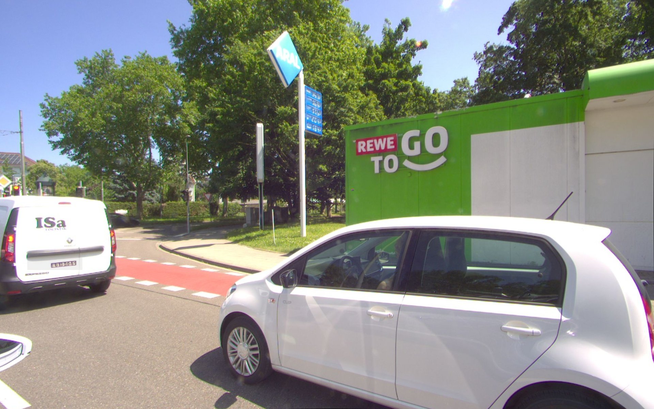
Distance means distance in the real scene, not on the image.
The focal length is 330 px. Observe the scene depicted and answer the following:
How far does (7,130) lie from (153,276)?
3451 centimetres

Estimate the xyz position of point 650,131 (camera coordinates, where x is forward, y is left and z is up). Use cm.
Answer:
(676, -654, 153)

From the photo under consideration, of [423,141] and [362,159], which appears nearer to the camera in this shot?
[423,141]

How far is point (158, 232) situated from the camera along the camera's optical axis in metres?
25.2

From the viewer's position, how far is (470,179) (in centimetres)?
842

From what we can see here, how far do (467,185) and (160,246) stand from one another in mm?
13593

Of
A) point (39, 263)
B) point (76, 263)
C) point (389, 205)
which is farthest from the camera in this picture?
point (389, 205)

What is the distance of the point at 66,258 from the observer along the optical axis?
559 cm

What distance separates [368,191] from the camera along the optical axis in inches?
391

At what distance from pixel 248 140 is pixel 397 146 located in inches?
612

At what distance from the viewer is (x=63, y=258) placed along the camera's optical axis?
555 centimetres

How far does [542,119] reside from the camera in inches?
297

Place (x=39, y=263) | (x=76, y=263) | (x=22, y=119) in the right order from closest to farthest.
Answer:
1. (x=39, y=263)
2. (x=76, y=263)
3. (x=22, y=119)

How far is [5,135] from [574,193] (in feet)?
146

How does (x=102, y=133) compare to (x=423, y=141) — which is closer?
(x=423, y=141)

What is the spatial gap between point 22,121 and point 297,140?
3157cm

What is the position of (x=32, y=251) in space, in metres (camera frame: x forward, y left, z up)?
(5.22, 4.61, -0.62)

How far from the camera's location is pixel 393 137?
934cm

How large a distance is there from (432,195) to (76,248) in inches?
308

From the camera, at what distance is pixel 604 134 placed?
23.5 ft

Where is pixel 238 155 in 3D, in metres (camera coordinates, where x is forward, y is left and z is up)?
(26.01, 6.93, 4.08)

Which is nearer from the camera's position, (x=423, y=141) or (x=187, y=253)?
(x=423, y=141)

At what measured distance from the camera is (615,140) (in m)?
7.07
